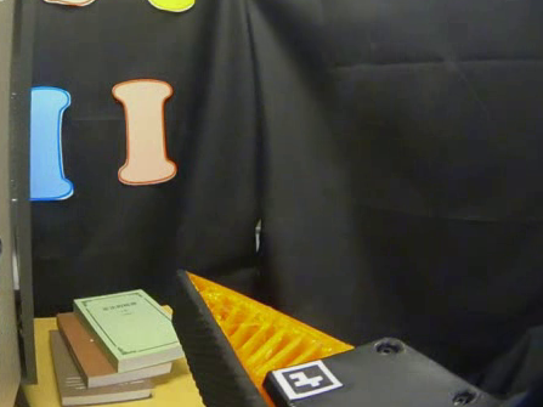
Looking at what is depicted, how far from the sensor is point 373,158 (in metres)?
0.911

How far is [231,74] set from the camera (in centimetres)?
109.2

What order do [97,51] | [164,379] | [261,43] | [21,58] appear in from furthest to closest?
[261,43], [97,51], [164,379], [21,58]

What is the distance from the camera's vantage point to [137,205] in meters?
0.981

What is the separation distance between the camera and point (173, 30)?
96.8 cm

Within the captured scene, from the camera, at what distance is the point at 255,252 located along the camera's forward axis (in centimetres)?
115.4

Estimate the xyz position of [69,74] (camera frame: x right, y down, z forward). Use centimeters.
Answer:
(-46.8, -34.7, 78.1)

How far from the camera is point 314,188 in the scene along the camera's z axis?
1.011 m

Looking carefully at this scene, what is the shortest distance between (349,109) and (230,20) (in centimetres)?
50.1

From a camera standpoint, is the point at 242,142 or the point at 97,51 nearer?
the point at 97,51

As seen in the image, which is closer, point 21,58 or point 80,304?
point 21,58

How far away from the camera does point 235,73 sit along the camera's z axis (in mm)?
1095

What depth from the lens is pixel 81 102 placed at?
0.818m

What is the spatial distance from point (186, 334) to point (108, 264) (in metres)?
0.914

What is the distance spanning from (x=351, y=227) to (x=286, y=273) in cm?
23.5

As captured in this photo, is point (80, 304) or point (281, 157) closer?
point (80, 304)

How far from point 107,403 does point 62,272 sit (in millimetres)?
479

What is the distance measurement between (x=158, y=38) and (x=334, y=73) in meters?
0.492

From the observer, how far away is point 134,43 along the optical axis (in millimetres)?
890

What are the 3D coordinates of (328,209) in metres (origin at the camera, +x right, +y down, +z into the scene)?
(0.147, 0.022, 0.992)

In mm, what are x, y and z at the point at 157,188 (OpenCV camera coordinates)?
(-306, -44, 1013)

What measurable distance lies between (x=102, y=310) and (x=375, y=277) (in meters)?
0.621

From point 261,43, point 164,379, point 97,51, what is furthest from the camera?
point 261,43
